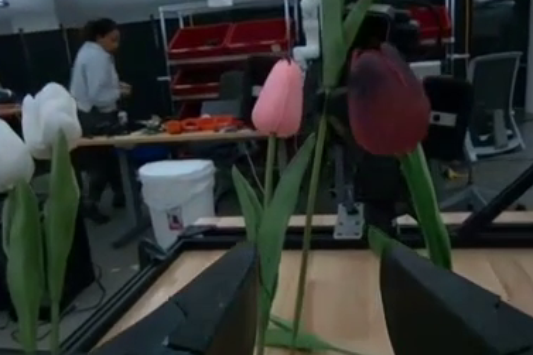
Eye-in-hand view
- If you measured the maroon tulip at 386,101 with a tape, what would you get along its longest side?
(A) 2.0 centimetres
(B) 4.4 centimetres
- B
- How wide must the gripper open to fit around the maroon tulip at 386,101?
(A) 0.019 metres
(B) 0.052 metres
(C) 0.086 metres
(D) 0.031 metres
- D
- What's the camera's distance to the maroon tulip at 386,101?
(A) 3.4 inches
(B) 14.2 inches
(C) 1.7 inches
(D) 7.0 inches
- D
